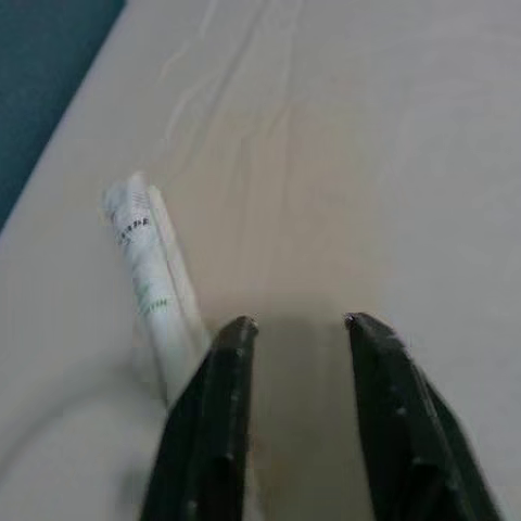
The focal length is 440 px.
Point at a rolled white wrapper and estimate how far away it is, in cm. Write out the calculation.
Pixel: (148, 262)
Endpoints: (136, 296), (189, 279)
Span in the image = sqrt((189 - 136)**2 + (296 - 279)**2) = 56 px
Real span ~ 1.8 cm
Distance = focal length * real span / span in the image = 440 * 1.8 / 56 = 14.1 cm
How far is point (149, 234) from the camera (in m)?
0.156
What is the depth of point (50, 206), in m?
0.204
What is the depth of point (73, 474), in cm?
13.0
